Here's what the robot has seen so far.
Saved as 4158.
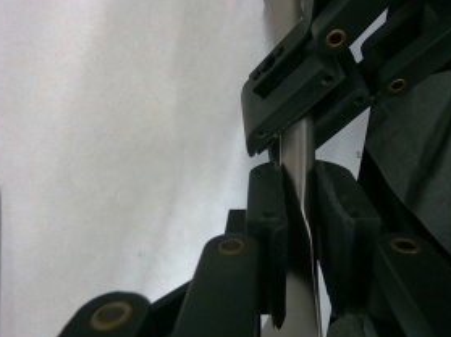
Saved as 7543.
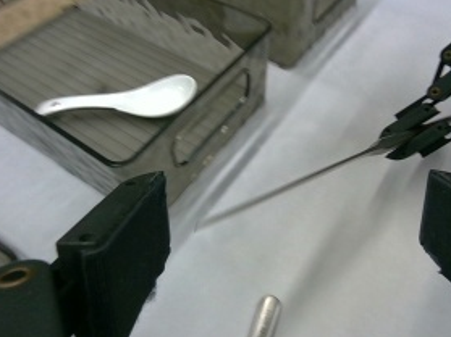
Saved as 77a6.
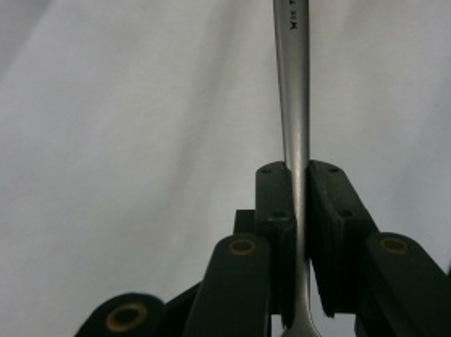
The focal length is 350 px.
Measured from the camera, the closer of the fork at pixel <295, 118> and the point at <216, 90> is the fork at pixel <295, 118>.
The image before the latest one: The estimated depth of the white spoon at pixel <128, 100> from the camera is 30 cm.
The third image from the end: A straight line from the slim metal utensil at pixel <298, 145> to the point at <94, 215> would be 9 cm long.
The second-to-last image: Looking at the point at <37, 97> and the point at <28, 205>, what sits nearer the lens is the point at <28, 205>.
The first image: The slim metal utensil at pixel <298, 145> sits 9 cm from the camera.
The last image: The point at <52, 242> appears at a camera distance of 15 cm.
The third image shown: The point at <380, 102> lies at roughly 17 cm from the camera.
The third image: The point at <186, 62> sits 16 cm from the camera.
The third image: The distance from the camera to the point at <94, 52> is 16 cm.
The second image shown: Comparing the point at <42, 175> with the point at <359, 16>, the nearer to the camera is the point at <42, 175>.
